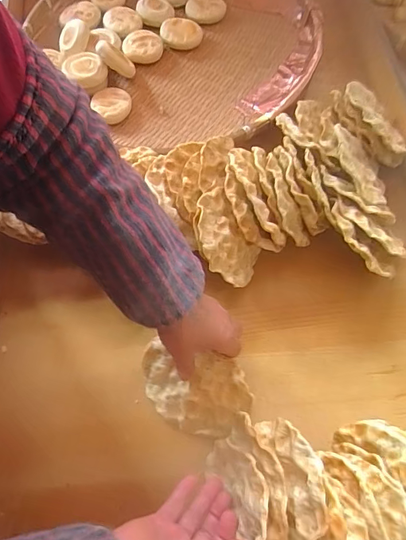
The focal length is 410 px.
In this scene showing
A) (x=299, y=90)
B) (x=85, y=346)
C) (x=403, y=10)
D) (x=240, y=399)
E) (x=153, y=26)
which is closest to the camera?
(x=240, y=399)

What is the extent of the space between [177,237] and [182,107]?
13.93 inches

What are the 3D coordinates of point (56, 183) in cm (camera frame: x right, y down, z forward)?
(-12.7, -7.4, 33.4)

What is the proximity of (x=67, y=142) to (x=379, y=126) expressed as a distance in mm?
423

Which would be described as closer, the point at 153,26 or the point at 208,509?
the point at 208,509

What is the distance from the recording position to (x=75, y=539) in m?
0.313

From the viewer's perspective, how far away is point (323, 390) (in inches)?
20.79

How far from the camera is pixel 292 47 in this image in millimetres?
713

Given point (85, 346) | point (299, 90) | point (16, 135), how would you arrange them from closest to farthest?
point (16, 135)
point (85, 346)
point (299, 90)

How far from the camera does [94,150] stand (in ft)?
1.120

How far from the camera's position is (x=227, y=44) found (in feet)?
2.356

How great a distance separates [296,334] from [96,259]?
0.297 meters

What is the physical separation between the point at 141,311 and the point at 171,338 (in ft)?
0.150

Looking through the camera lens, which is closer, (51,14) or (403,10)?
(51,14)

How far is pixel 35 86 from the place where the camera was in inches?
11.05

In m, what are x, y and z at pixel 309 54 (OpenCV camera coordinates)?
(0.172, -0.360, 0.681)

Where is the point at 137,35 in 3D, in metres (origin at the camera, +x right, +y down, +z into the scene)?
(-0.118, -0.410, 0.682)

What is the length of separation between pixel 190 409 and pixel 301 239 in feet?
0.834

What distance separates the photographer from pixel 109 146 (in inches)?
13.73

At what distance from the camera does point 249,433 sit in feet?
1.377

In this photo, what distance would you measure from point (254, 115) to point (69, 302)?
0.404m

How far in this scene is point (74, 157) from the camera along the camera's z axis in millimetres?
331

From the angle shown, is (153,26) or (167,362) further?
(153,26)
